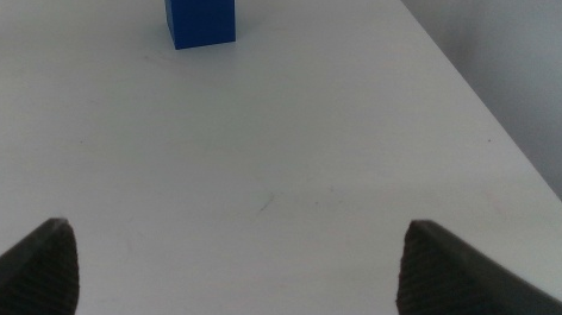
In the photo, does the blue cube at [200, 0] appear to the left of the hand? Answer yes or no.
Yes.

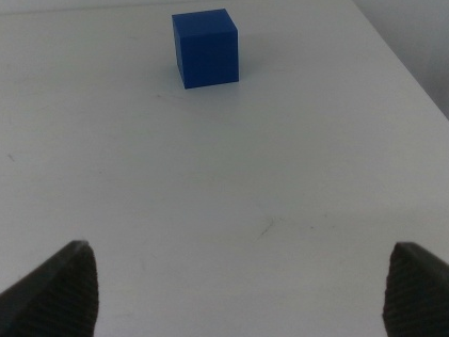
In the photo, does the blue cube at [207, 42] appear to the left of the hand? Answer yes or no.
Yes.

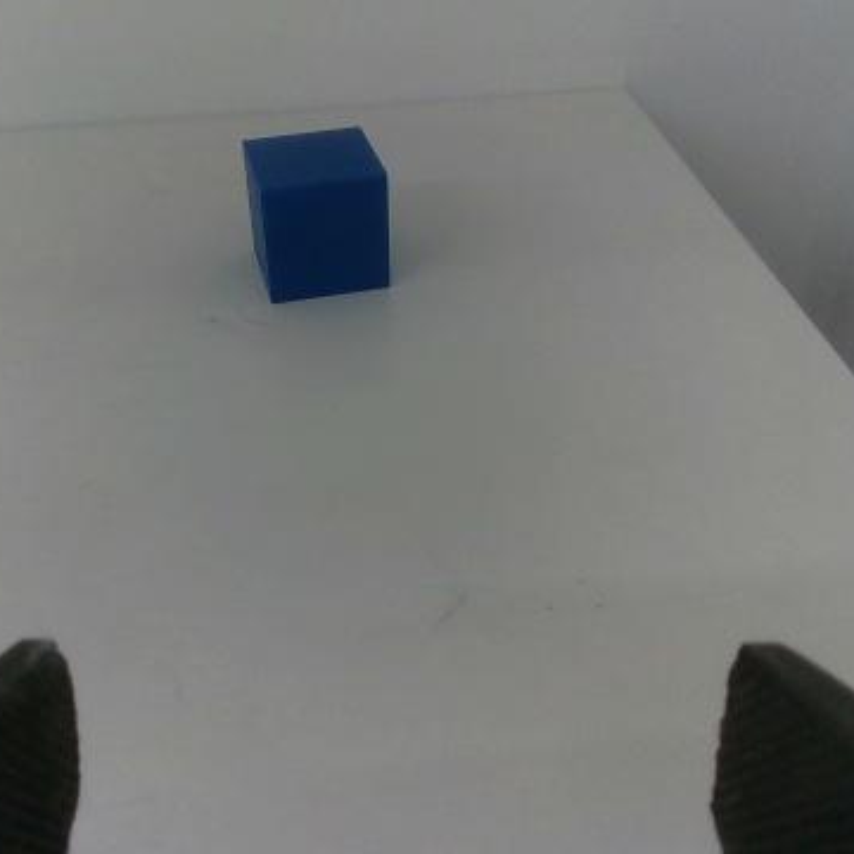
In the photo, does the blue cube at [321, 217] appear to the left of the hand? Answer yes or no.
Yes.

